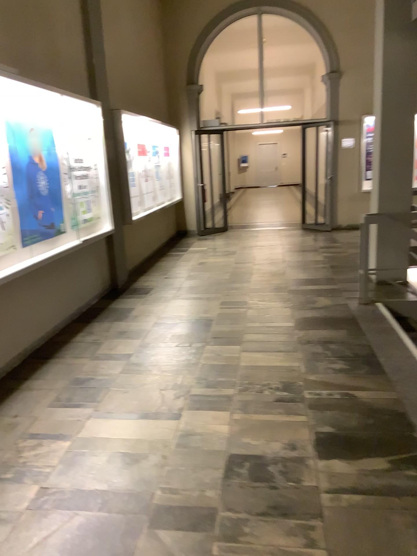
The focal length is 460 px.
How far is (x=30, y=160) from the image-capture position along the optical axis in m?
3.93

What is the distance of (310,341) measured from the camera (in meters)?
3.85

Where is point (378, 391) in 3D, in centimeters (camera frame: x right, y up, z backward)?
(110, -77, -299)

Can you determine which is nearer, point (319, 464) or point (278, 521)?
point (278, 521)

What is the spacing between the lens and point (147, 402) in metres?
2.98

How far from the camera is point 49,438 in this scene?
263 cm

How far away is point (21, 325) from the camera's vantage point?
12.5 feet

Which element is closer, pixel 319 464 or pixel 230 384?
pixel 319 464

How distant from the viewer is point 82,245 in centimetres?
491

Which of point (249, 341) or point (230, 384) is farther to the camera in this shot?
point (249, 341)

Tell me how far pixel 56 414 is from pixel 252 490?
1.37 m

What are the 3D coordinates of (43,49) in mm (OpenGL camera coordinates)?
(-1534, 2074, -4312)

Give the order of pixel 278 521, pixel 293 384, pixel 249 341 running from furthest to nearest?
pixel 249 341 → pixel 293 384 → pixel 278 521

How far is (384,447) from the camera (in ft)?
7.86

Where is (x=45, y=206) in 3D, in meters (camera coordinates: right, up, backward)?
(-1.47, 0.60, -4.19)

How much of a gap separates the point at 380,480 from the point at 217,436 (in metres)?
0.86

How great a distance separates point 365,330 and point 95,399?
235 cm

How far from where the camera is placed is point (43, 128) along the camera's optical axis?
4.14 m

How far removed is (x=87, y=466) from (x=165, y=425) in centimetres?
51

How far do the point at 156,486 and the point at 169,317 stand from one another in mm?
2489

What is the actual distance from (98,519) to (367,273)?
382cm

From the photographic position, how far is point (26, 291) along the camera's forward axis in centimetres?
389

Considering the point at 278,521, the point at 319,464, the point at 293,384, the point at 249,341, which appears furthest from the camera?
the point at 249,341
